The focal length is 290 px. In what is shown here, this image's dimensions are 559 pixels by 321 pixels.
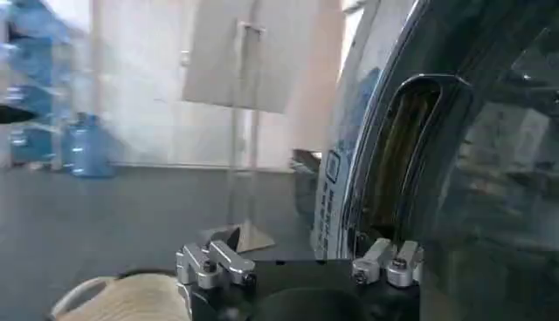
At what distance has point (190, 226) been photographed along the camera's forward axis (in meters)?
1.56

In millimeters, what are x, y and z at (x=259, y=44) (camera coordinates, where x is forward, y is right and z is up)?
(1278, -103, 537)

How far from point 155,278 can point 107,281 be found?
3.77 inches

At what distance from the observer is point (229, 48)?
4.001 feet

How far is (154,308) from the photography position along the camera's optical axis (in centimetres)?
64.4

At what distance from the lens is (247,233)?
1.42 metres

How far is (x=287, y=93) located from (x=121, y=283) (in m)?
1.09

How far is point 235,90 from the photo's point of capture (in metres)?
1.24

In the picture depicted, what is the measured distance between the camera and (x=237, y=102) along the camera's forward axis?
4.116ft

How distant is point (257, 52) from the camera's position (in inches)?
50.51

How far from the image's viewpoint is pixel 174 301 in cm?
64.5

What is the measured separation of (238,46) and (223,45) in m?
0.07

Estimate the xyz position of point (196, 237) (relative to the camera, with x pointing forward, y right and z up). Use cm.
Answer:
(143.7, -42.8, -35.5)

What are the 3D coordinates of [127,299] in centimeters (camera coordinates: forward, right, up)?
(62.3, -33.9, -29.0)

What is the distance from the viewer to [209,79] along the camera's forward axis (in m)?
1.23

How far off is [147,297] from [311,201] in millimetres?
973
